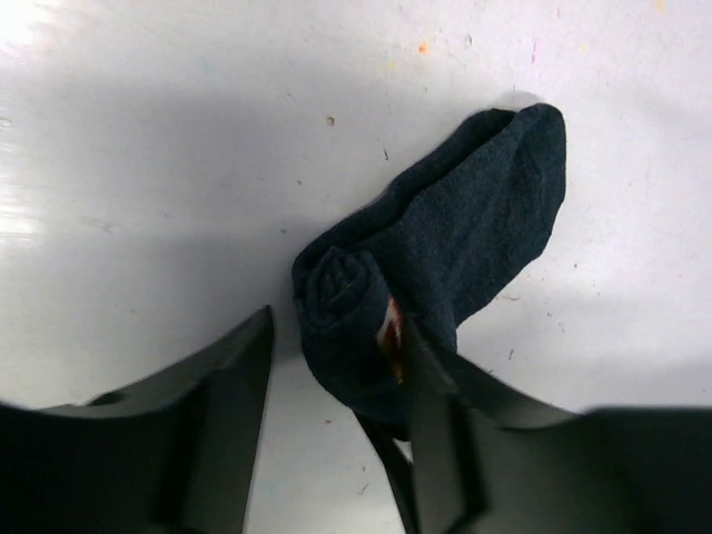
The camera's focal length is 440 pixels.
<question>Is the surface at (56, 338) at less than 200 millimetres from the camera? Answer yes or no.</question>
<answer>Yes.</answer>
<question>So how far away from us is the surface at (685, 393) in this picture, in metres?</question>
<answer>0.422 metres.</answer>
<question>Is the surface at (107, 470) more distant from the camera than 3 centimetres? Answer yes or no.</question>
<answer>Yes.</answer>
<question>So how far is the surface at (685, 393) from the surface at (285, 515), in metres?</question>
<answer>0.421 metres.</answer>
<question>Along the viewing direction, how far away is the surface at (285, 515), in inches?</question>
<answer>7.9 inches.</answer>
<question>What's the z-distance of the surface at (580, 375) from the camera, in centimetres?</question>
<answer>29.8 centimetres.</answer>
